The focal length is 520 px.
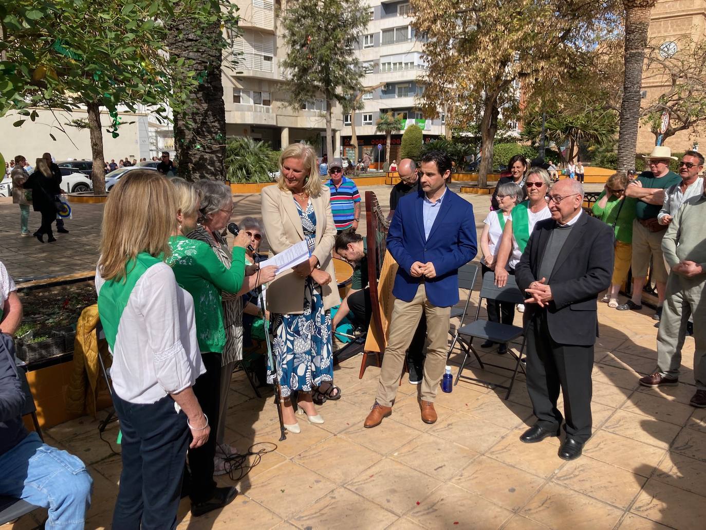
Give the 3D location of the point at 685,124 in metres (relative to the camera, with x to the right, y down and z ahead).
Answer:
(11.56, -4.90, 18.14)

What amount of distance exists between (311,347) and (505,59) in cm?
1829

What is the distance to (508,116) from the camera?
23.3 metres

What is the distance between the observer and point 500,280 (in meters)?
4.98

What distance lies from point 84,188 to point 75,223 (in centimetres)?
1051

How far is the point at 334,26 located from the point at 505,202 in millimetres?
30130

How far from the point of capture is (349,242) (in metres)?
5.08

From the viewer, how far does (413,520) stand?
2.92 meters

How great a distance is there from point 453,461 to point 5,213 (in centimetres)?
1813

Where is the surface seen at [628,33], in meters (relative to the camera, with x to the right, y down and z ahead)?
(5.35, -4.49, 10.12)

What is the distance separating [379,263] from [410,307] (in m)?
1.08

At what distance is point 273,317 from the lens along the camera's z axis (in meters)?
3.85

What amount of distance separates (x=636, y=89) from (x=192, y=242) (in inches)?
412

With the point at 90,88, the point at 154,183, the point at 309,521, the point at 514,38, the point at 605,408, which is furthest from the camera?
the point at 514,38

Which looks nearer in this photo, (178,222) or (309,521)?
(178,222)

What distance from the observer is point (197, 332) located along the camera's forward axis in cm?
270

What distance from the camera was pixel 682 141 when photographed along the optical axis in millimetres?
38188

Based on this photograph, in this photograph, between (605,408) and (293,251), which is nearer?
(293,251)

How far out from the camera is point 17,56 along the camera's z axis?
12.0 ft

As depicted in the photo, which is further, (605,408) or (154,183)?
(605,408)

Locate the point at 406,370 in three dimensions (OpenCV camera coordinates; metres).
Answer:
(0.52, 1.02, 5.06)

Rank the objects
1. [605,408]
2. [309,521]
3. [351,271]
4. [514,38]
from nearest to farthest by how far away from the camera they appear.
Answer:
[309,521]
[605,408]
[351,271]
[514,38]

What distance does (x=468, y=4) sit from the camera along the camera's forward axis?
19.5 meters
